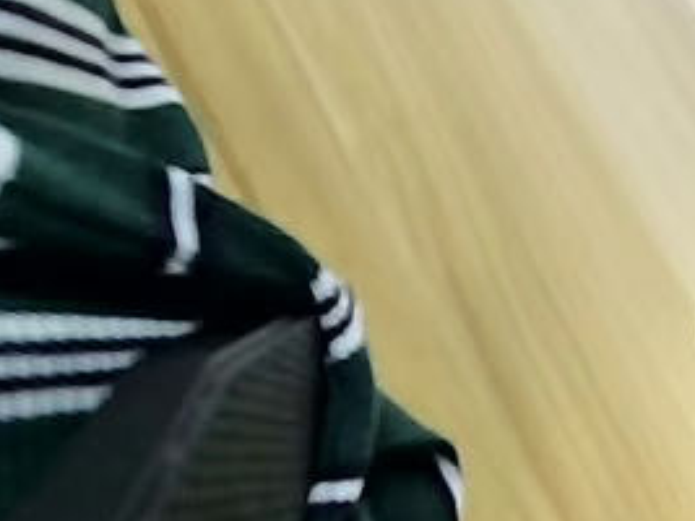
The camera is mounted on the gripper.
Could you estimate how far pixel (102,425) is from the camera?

I'd estimate 69 mm.

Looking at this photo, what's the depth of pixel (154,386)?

That's 72 mm.

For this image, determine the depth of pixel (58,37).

Around 97 mm.

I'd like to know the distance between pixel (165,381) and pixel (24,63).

Just about 44 mm.

